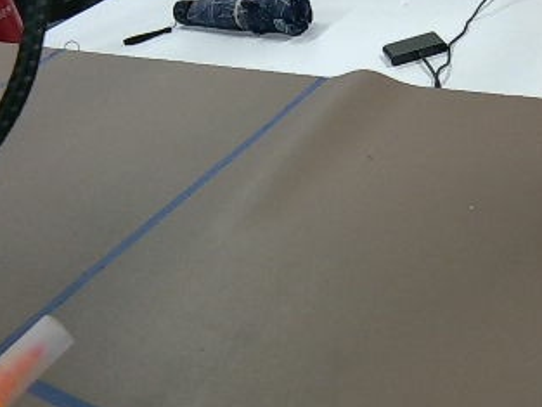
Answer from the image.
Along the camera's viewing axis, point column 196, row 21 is 50.2 inches out.
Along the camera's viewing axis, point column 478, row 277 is 18.8 inches out.
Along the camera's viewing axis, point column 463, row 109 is 25.6 inches out.
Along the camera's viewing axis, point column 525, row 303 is 17.7 inches out.
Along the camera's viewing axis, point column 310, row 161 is 25.3 inches out.
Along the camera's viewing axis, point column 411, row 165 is 23.6 inches out.
